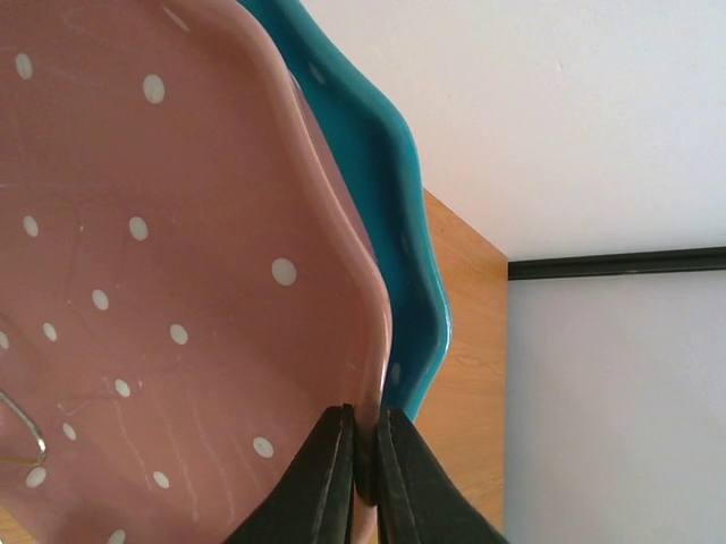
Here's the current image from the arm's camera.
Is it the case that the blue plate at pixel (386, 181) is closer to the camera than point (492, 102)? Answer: yes
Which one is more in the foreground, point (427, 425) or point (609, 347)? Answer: Looks like point (427, 425).
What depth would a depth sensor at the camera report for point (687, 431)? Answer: That's 64.3 centimeters.
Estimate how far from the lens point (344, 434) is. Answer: 7.9 centimeters, roughly.
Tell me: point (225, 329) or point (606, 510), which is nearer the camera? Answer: Point (225, 329) is nearer.
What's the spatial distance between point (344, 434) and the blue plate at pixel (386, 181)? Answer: That's roughly 6.1 centimeters.
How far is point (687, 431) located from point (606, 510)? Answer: They're about 17.1 centimeters apart.
